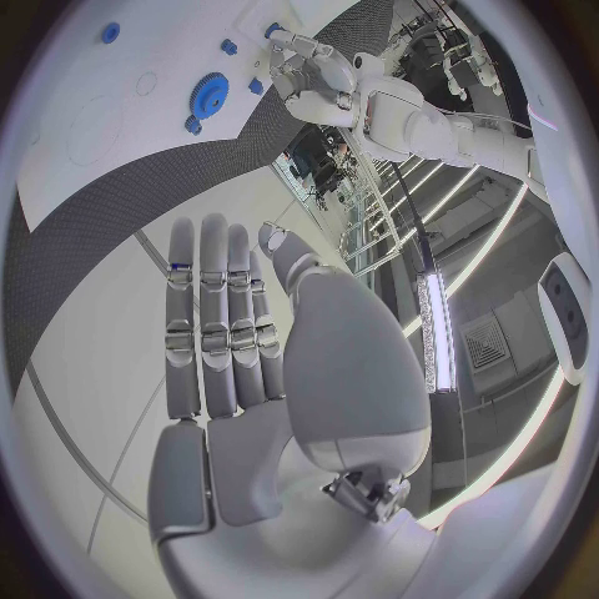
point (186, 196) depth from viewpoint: 31 cm
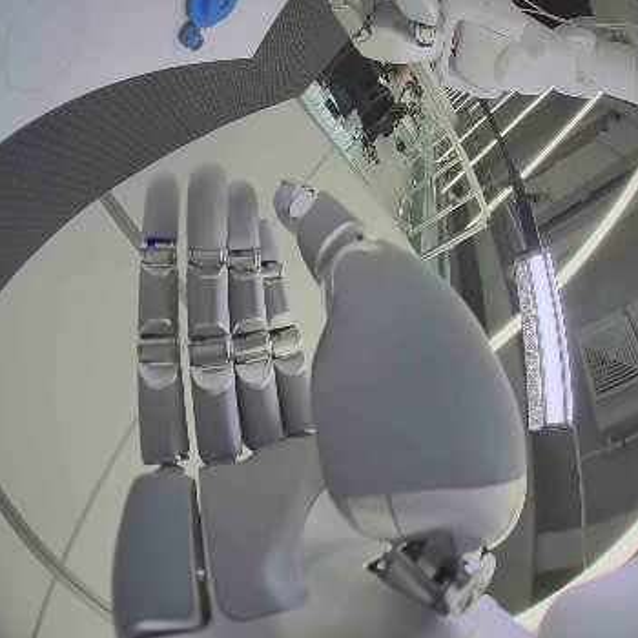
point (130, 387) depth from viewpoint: 85 cm
